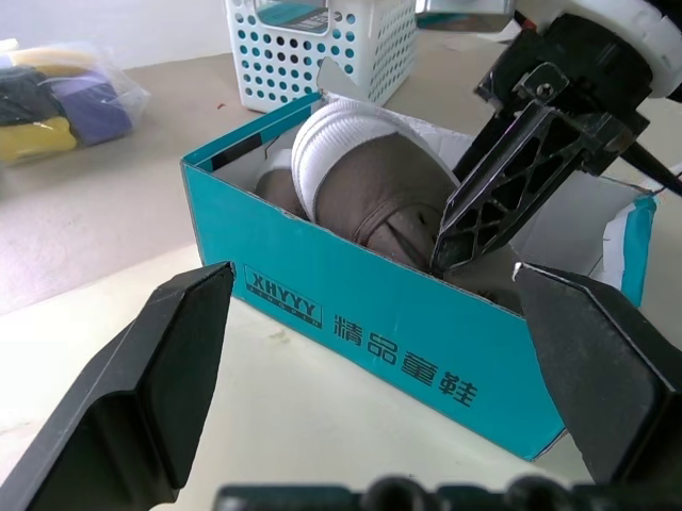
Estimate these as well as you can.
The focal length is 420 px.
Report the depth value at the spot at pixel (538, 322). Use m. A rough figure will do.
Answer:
It's 0.09 m away.
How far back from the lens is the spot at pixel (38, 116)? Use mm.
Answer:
361 mm, roughly.
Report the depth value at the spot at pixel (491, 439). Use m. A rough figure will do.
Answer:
Around 0.21 m.
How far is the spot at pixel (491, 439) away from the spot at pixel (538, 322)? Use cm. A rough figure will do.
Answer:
About 14 cm apart.
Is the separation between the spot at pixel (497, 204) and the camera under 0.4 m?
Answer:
yes
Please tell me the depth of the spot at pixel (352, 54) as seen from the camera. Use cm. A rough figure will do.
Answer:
About 40 cm from the camera.
